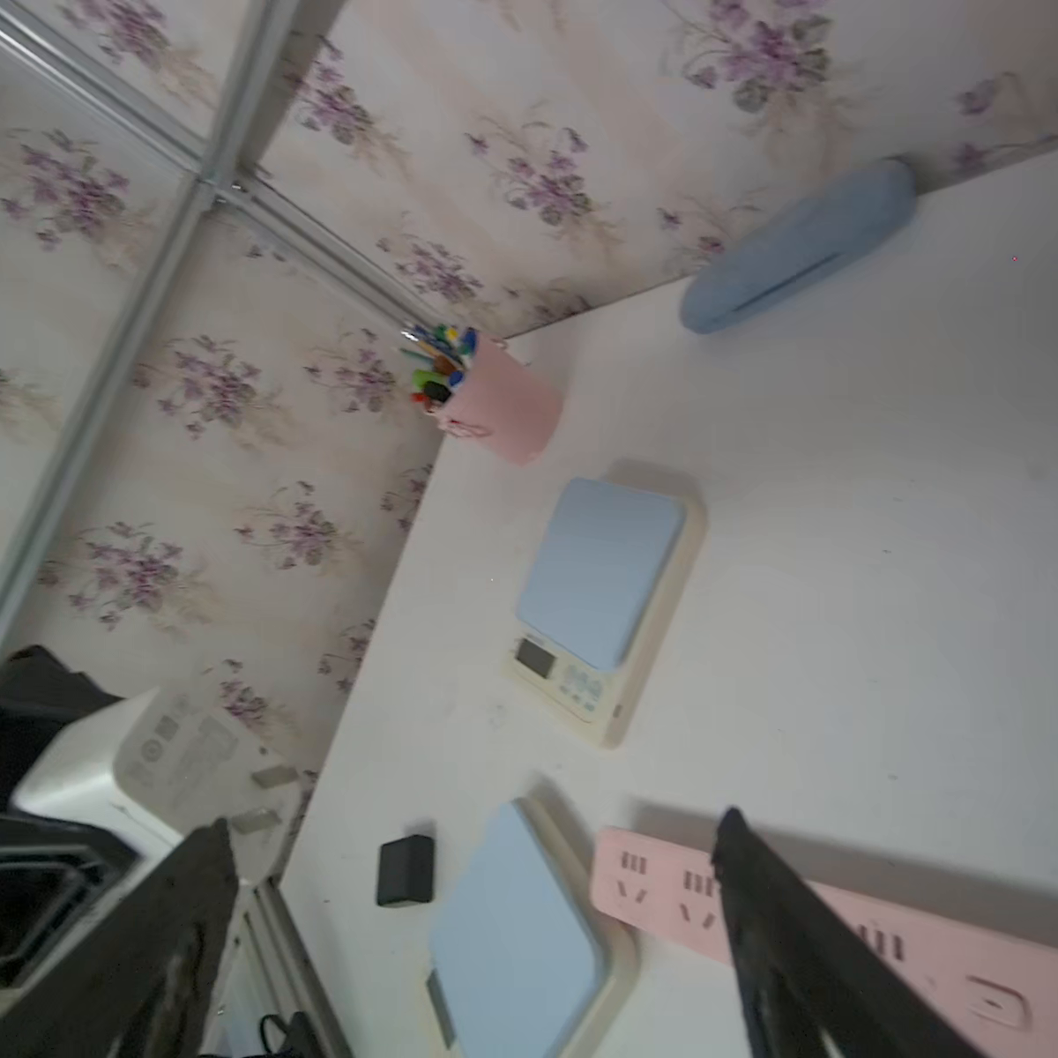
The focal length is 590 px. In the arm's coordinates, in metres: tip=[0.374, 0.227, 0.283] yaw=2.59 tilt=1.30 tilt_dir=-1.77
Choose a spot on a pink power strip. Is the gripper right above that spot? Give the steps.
Pink power strip: at (1031, 1001)
Spot straight below the gripper: (987, 962)
Error right in the picture ~ 0.009 m
Error up in the picture ~ -0.010 m
Picture right, in the arm's axes = (cos(yaw), sin(yaw)) = (cos(2.59), sin(2.59)) = (-0.852, 0.524)
Picture up, in the arm's axes = (-sin(yaw), cos(yaw)) = (-0.524, -0.852)
Move = error right * picture right + error up * picture up = 0.009 * (-0.852, 0.524) + (-0.010) * (-0.524, -0.852) = (-0.002, 0.013) m
New position = tip + move = (0.374, 0.227) + (-0.002, 0.013) = (0.372, 0.240) m
Distance to move = sqrt((-0.002)**2 + 0.013**2) = 0.013 m
Lined up (within 0.02 m)? 0.013 < 0.02, so yes
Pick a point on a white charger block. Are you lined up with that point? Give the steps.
White charger block: at (154, 769)
Spot straight below the gripper: (987, 962)
Error right in the picture ~ -0.089 m
Error up in the picture ~ 0.029 m
Picture right, in the arm's axes = (cos(yaw), sin(yaw)) = (cos(2.59), sin(2.59)) = (-0.852, 0.524)
Picture up, in the arm's axes = (-sin(yaw), cos(yaw)) = (-0.524, -0.852)
Move = error right * picture right + error up * picture up = -0.089 * (-0.852, 0.524) + 0.029 * (-0.524, -0.852) = (0.061, -0.071) m
New position = tip + move = (0.374, 0.227) + (0.061, -0.071) = (0.435, 0.156) m
Distance to move = sqrt(0.061**2 + (-0.071)**2) = 0.094 m
Lined up (within 0.02 m)? 0.094 >= 0.02, so no
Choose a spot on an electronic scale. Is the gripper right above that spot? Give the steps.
Electronic scale: at (619, 548)
Spot straight below the gripper: (987, 962)
Error right in the picture ~ -0.118 m
Error up in the picture ~ 0.240 m
Picture right, in the arm's axes = (cos(yaw), sin(yaw)) = (cos(2.59), sin(2.59)) = (-0.852, 0.524)
Picture up, in the arm's axes = (-sin(yaw), cos(yaw)) = (-0.524, -0.852)
Move = error right * picture right + error up * picture up = -0.118 * (-0.852, 0.524) + 0.240 * (-0.524, -0.852) = (-0.025, -0.266) m
New position = tip + move = (0.374, 0.227) + (-0.025, -0.266) = (0.349, -0.039) m
Distance to move = sqrt((-0.025)**2 + (-0.266)**2) = 0.267 m
Lined up (within 0.02 m)? 0.267 >= 0.02, so no
